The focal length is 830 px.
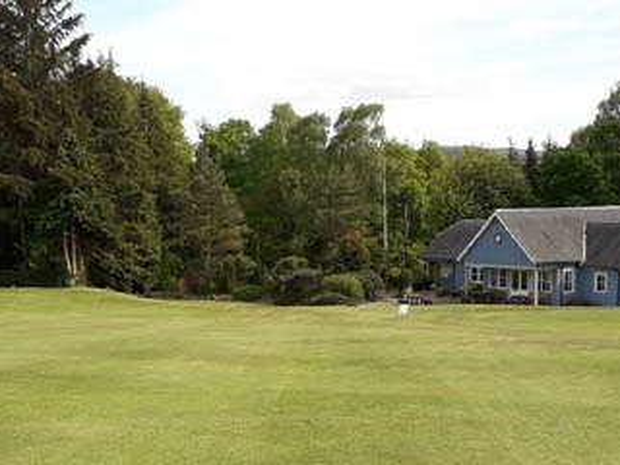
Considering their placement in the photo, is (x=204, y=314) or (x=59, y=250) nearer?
(x=204, y=314)

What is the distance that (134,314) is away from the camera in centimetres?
3116

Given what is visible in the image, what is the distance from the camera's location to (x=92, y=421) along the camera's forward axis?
34.1 ft

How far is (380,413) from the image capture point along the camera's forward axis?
11.0 meters

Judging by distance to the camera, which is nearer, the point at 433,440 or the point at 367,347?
the point at 433,440

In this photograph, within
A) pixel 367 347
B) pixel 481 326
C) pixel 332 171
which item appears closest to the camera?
pixel 367 347

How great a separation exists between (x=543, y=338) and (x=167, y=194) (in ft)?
111

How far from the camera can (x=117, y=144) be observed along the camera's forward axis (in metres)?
45.0

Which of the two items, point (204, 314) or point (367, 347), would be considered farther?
point (204, 314)

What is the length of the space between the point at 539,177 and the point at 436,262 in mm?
21960

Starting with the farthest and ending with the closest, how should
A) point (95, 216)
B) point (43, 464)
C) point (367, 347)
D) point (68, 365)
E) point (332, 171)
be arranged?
point (332, 171), point (95, 216), point (367, 347), point (68, 365), point (43, 464)

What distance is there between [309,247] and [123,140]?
545 inches

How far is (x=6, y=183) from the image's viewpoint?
41.5 metres

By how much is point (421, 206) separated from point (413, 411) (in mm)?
49730

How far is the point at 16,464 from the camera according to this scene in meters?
8.39

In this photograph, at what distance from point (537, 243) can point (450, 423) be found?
120 feet

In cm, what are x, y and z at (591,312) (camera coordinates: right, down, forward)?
(1044, 299, 3159)

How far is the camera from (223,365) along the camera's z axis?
15432 millimetres

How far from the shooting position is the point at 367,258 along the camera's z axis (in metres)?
48.7

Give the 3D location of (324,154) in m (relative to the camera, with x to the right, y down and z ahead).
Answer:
(0.99, -5.55, 58.97)

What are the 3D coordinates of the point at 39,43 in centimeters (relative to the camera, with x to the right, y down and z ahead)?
(-1455, -1017, 4400)

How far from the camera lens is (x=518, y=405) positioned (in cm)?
1154

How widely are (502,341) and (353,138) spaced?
39854mm
